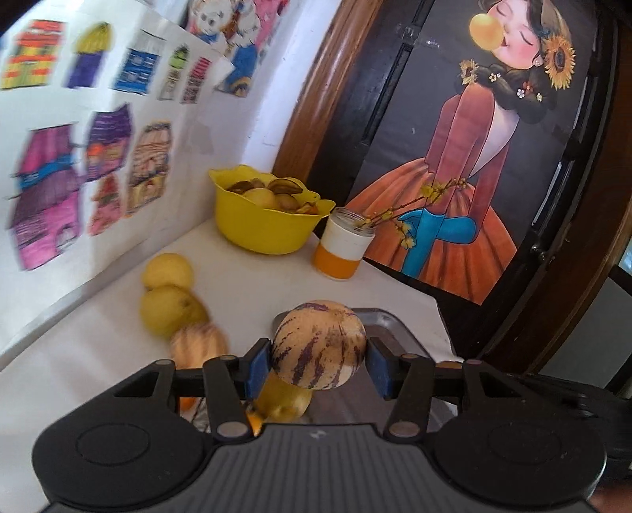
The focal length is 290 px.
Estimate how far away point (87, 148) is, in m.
0.160
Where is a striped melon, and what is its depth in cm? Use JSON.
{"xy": [318, 347], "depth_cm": 12.9}
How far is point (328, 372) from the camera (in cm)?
13.0
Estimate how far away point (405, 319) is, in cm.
46.0
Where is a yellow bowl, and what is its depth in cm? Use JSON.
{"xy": [269, 221], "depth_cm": 39.2}
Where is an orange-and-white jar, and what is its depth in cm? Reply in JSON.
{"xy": [342, 249], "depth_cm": 45.1}
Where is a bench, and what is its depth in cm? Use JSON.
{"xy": [257, 284], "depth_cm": 38.7}
